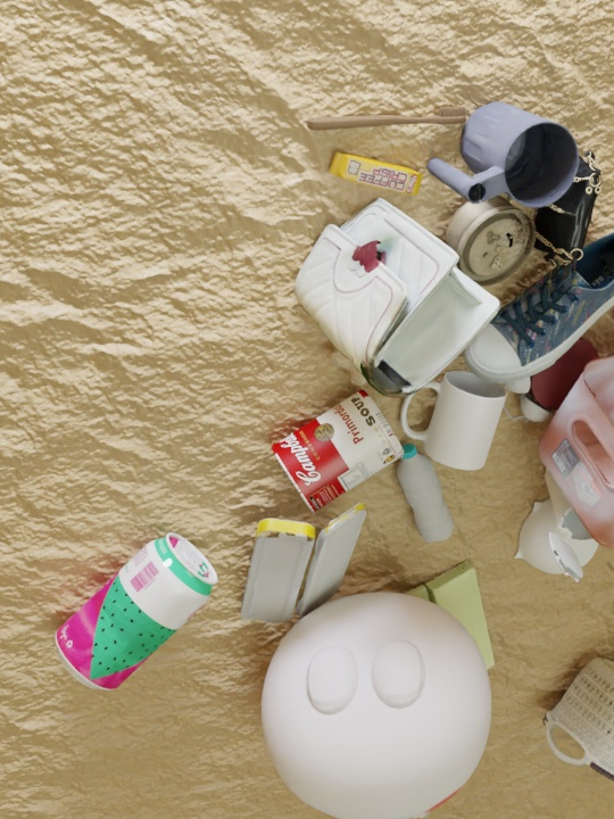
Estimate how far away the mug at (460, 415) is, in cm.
118.5
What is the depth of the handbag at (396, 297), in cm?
99.9
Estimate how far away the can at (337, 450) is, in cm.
112.4
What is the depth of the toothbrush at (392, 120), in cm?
101.6
